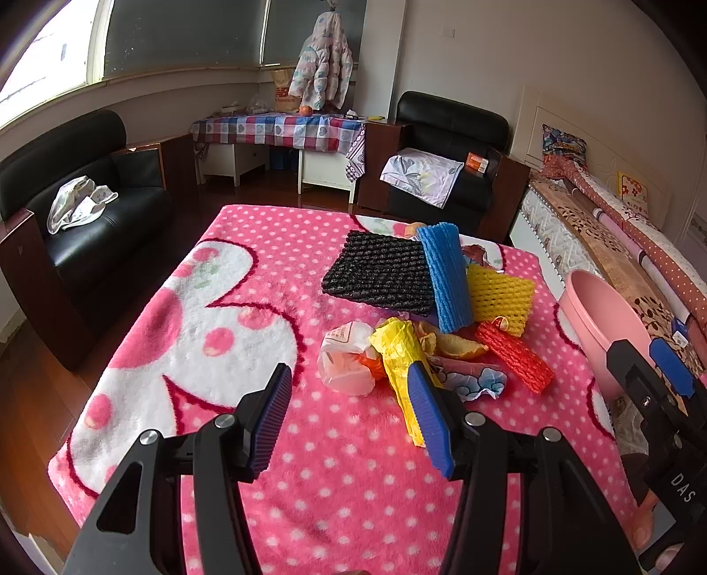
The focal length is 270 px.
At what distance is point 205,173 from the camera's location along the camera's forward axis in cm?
176.1

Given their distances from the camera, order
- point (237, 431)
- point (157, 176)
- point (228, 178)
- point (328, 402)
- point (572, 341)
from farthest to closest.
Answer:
point (228, 178) → point (157, 176) → point (572, 341) → point (328, 402) → point (237, 431)

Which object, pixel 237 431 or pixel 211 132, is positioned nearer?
pixel 237 431

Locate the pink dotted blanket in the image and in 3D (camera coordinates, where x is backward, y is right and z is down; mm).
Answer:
(336,487), at (-148, -10, 122)

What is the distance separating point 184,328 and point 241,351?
6.7cm

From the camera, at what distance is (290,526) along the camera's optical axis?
4.79 inches

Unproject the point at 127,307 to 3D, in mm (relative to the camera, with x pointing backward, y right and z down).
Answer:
(-816, -894, 28)

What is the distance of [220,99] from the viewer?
1.548m

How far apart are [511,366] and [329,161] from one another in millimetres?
1617

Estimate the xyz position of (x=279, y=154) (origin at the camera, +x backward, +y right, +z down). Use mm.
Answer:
(-1976, -598, -1210)

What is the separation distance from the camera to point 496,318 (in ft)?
0.787

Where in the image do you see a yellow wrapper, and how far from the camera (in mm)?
[398, 354], 174 mm

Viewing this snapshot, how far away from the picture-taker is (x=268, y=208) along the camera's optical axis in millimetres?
391

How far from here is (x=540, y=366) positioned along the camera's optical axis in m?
0.201

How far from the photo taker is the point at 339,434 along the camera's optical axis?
0.584 ft

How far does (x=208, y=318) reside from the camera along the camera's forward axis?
0.239 meters

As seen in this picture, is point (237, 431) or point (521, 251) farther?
point (521, 251)

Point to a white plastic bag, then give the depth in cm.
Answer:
(345, 363), 18.4 cm

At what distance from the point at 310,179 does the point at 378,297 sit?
5.433 ft

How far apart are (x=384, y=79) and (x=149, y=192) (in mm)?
1738
